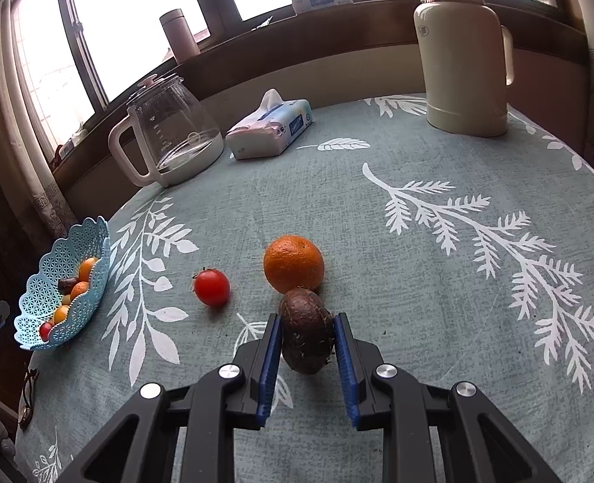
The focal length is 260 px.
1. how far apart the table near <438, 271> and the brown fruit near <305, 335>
A straight line from the table near <438, 271> to the brown fruit near <305, 335> would be 3.9 inches long.
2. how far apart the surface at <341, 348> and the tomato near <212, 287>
A straight line from the surface at <341, 348> to the tomato near <212, 287> would be 4.7 inches long.
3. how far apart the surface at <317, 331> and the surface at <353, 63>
A straight line from the surface at <317, 331> to the surface at <353, 63> would be 22.6 inches long.
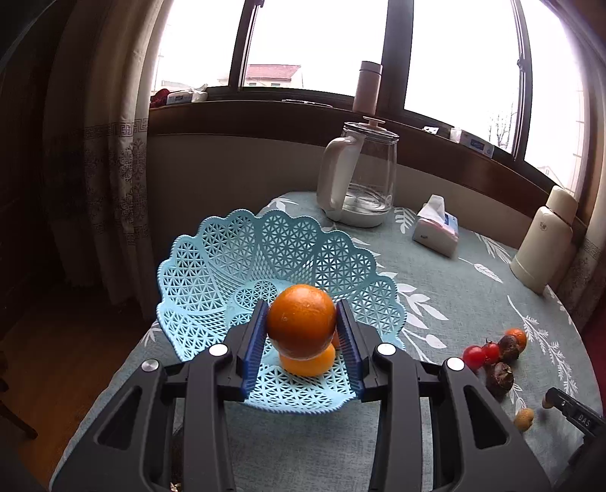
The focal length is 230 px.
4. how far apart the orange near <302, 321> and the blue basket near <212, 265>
A straight line from the orange near <302, 321> to the blue basket near <212, 265> would be 6.0 inches long.
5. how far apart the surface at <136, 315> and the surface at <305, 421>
A straight line from the surface at <136, 315> to the surface at <305, 421> would be 46.1 inches long.
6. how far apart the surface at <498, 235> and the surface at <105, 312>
A straight line from the surface at <498, 235> to the surface at <105, 312> would be 69.5 inches long.
